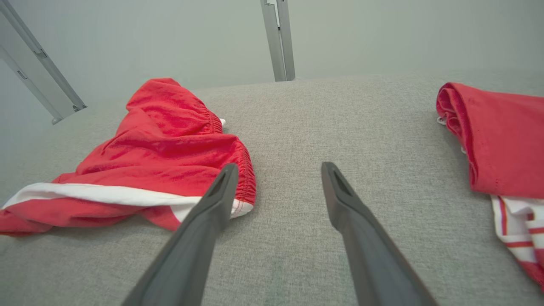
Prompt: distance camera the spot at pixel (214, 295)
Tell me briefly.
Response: Somewhere near 145 millimeters.

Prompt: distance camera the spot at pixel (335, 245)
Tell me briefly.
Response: Somewhere near 153 millimeters.

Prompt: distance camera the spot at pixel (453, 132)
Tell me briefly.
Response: Somewhere near 192 millimeters.

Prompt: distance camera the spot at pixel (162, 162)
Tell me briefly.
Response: Somewhere near 201 millimeters.

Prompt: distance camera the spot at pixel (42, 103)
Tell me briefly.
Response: Somewhere near 863 millimeters.

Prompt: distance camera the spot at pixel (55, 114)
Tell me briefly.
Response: Somewhere near 915 millimeters.

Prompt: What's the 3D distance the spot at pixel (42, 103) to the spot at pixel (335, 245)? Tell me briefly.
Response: About 1293 millimeters, straight-line.

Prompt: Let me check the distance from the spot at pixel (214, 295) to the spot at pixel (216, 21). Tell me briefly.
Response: About 731 millimeters.

